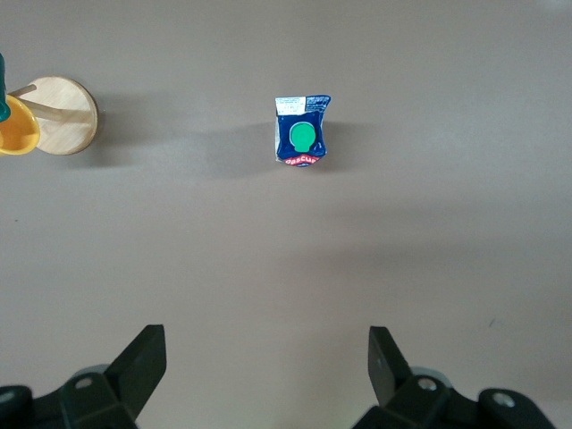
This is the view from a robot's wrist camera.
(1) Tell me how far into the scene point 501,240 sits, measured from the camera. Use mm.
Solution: 655 millimetres, roughly.
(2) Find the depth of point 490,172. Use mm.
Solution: It's roughly 638 millimetres from the lens.
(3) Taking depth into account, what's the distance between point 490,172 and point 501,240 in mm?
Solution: Roughly 134 millimetres.
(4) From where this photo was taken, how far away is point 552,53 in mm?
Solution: Point 552,53 sits about 616 millimetres away.
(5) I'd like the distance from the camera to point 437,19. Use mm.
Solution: I'd say 599 millimetres.
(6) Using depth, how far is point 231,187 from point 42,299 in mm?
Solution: 404 millimetres
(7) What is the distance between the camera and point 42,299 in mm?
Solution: Roughly 629 millimetres from the viewpoint.
